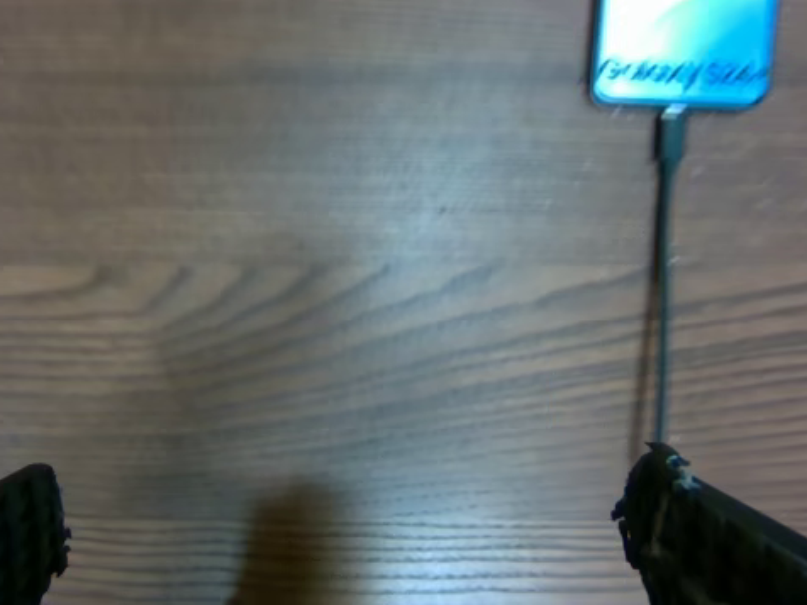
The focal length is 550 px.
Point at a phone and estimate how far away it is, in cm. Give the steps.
Pixel: (680, 44)
Edges: (594, 52), (772, 52)
Span in the image = 772 − 594 = 178 px
Actual span ≈ 7.5 cm
Depth = focal length × actual span / span in the image = 550 × 7.5 / 178 = 23.2 cm
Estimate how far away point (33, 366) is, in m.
0.26
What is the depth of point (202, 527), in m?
0.26
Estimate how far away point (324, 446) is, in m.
0.26
